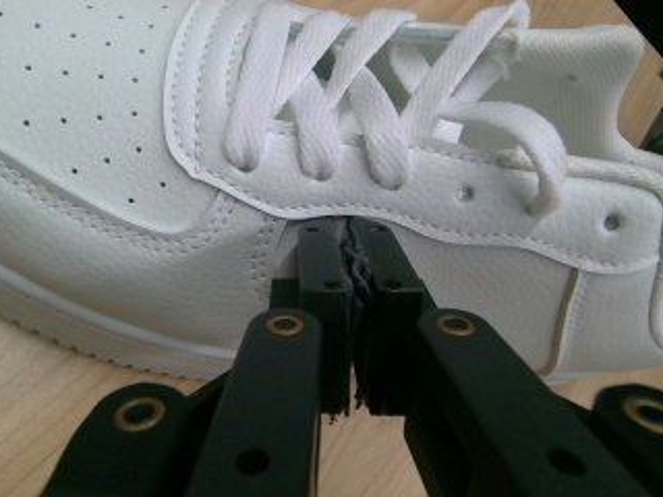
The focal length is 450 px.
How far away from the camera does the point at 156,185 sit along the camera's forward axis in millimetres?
100

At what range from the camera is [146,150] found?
100mm

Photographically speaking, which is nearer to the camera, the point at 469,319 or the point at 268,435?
the point at 268,435

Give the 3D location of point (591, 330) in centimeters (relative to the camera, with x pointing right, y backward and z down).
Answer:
(7.4, -13.5, 2.4)

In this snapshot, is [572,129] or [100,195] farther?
[572,129]

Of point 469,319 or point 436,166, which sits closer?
point 469,319

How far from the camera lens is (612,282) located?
12.5 cm

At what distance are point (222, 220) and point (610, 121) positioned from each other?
11.5 cm

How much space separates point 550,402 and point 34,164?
10.4 centimetres

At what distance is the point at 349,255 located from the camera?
0.316ft

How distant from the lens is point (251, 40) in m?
0.108

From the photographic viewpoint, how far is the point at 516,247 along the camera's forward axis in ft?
0.388

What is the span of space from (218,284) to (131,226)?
0.078 ft

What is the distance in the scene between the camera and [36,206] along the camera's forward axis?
9.2 centimetres

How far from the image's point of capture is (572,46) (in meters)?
0.118

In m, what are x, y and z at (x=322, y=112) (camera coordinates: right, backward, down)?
(-0.002, -0.107, -0.032)

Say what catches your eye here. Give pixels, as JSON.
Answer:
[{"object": "laces", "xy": [355, 98]}]

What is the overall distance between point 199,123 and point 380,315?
61 mm
